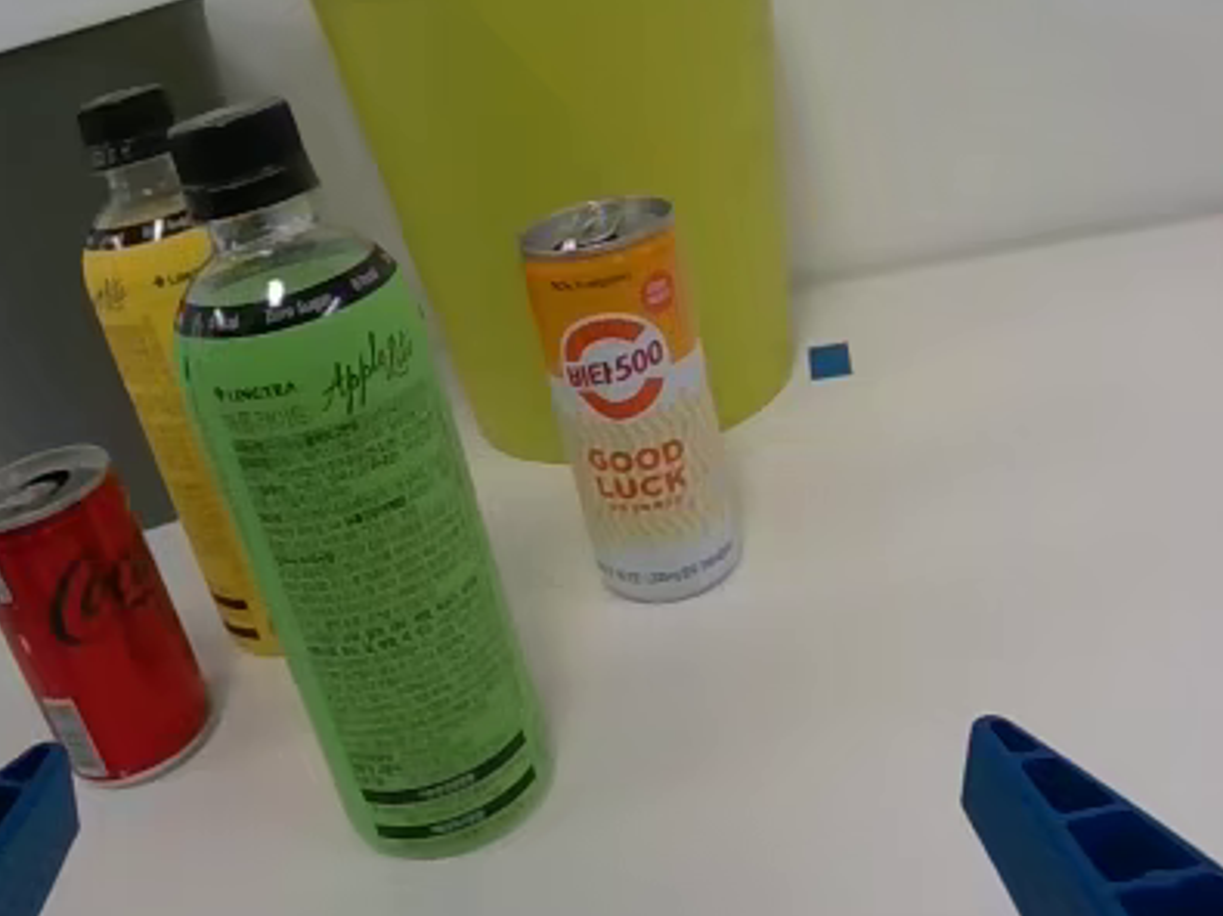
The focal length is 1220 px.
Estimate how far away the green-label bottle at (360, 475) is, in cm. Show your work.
True size ~ 5.9 cm
Opposite edges: (231, 514), (459, 446)
Apparent size = sqrt((459 - 231)**2 + (514 - 446)**2) = 238 px
Distance = focal length * true size / apparent size = 1220 * 5.9 / 238 = 30.2 cm
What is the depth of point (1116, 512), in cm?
41.4
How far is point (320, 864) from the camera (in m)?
0.351
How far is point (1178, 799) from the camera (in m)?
0.300
